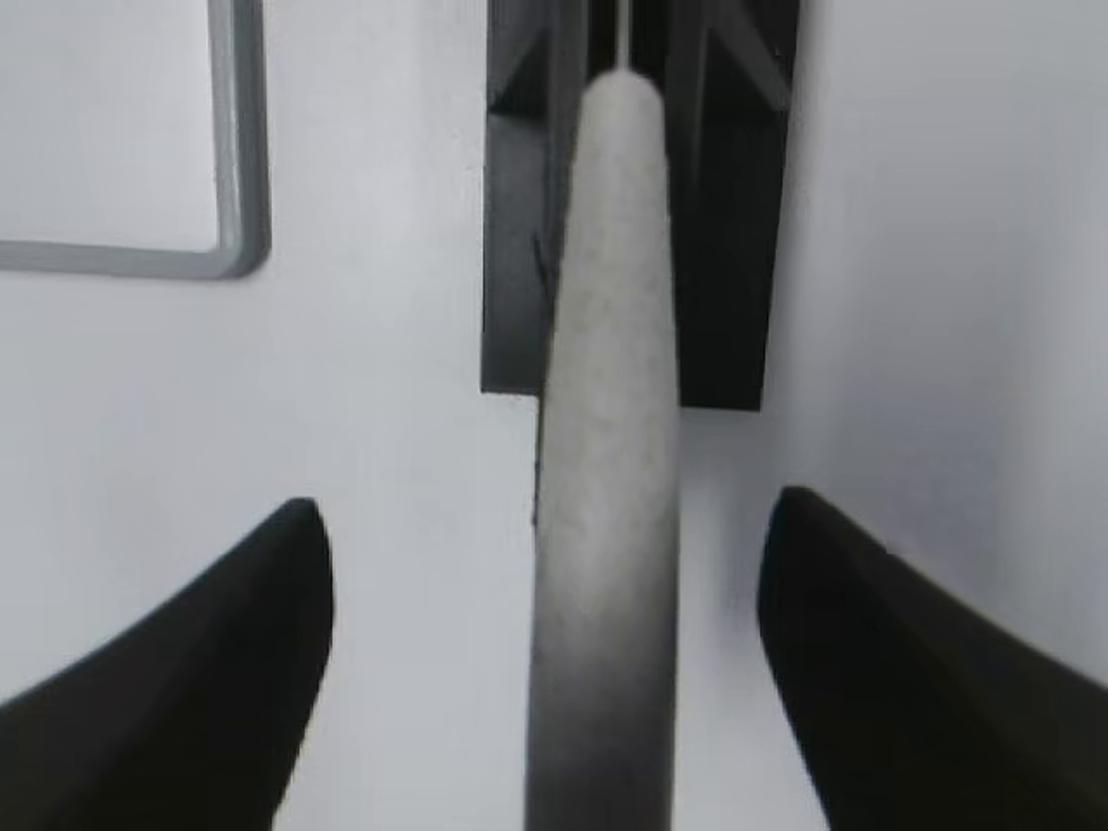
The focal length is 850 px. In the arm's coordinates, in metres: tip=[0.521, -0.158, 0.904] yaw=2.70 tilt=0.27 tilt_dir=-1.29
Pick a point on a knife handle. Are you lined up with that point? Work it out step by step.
Knife handle: pixel (606, 418)
Where the gripper would land: (620, 378)
Offset right in the picture ≈ 0.010 m
Offset up in the picture ≈ 0.027 m (measured in the arm's xy plane; from this camera angle, the point appears below the landing spot)
Picture right, in the arm's axes = (cos(yaw), sin(yaw)) = (cos(2.70), sin(2.70)) = (-0.904, 0.427)
Picture up, in the arm's axes = (-sin(yaw), cos(yaw)) = (-0.427, -0.904)
Move = offset right * picture right + offset up * picture up = 0.010 * (-0.904, 0.427) + 0.027 * (-0.427, -0.904) = (-0.021, -0.020) m
Goal = tip + move = (0.521, -0.158) + (-0.021, -0.020) = (0.500, -0.178) m
Length of the move = sqrt((-0.021)^2 + (-0.020)^2) = 0.029 m
Lined up (within 0.02 m)? 0.029 >= 0.02, so no
